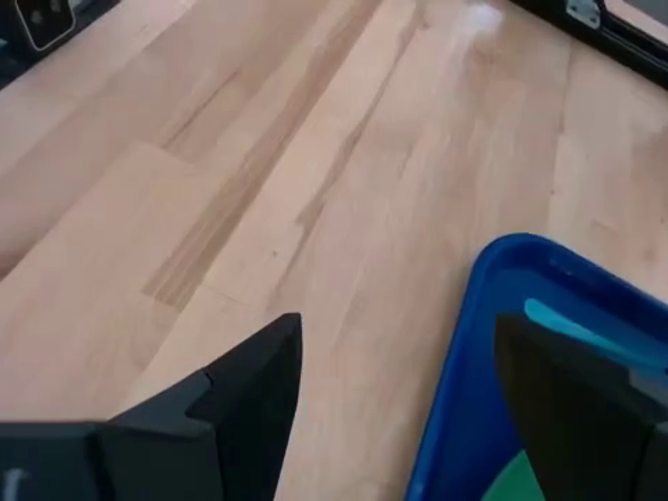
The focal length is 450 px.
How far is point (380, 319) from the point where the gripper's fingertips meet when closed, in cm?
19.5

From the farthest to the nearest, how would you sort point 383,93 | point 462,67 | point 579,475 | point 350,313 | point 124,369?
point 462,67 > point 383,93 > point 350,313 > point 124,369 > point 579,475

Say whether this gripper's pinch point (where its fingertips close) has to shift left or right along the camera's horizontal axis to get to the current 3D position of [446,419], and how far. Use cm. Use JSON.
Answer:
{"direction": "right", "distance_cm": 5.3}

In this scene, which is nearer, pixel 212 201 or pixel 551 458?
pixel 551 458

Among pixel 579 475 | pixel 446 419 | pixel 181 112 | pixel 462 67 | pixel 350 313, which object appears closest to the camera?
pixel 579 475

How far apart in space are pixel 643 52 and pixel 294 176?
521mm

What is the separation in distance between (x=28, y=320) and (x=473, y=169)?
34.2 cm

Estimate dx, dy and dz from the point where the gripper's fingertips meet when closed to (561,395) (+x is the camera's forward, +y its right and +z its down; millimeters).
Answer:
(-33, 24, 6)

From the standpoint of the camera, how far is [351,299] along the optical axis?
302mm

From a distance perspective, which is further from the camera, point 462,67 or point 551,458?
point 462,67

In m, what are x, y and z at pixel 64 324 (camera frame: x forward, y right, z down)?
(0.249, -0.146, 0.040)

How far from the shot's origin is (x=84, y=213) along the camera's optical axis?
0.921 feet

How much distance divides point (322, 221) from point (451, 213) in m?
0.111

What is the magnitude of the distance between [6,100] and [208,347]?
214 millimetres

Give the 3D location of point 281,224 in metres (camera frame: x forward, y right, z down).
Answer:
(0.315, -0.036, -0.018)

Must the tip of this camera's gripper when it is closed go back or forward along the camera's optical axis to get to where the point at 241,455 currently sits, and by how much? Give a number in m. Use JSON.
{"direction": "back", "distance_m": 0.042}

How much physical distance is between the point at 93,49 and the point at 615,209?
1.554 feet

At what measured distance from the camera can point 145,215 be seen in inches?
11.46

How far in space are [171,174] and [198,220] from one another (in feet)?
0.130

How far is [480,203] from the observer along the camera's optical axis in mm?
377

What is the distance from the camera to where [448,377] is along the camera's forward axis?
0.906ft

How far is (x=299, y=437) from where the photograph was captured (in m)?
0.253

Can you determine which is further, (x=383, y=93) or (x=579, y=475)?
(x=383, y=93)

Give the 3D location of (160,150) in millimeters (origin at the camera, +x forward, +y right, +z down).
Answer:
(316, -120, -69)

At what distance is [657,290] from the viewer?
15.28 inches

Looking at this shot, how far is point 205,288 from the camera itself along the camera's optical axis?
279 millimetres

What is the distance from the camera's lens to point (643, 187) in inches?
17.86
